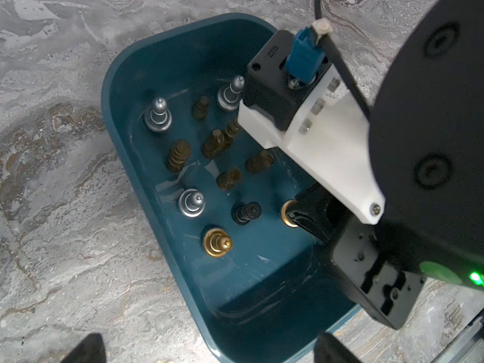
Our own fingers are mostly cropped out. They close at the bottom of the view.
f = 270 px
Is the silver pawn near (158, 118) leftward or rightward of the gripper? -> left
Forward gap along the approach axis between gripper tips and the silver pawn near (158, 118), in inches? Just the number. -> 7
